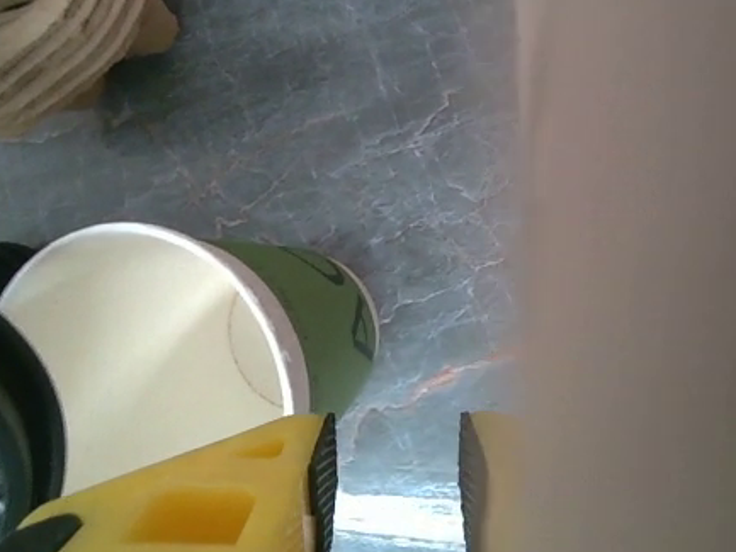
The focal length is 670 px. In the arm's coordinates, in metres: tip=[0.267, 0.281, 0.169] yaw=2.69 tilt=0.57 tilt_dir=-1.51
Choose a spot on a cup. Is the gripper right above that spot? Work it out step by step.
Cup: at (170, 333)
Going straight down, the gripper lands at: (525, 304)
Gap right in the image ~ -0.118 m
Gap up in the image ~ -0.009 m
Image right, in the arm's axes = (cos(yaw), sin(yaw)) = (cos(2.69), sin(2.69)) = (-0.900, 0.436)
Image up, in the arm's axes = (-sin(yaw), cos(yaw)) = (-0.436, -0.900)
Move = gap right * image right + gap up * image up = -0.118 * (-0.900, 0.436) + (-0.009) * (-0.436, -0.900) = (0.110, -0.043) m
Target = tip + move = (0.267, 0.281) + (0.110, -0.043) = (0.377, 0.238) m
Length of the move = sqrt(0.110**2 + (-0.043)**2) = 0.118 m
Lined up (within 0.02 m)? 0.118 >= 0.02, so no
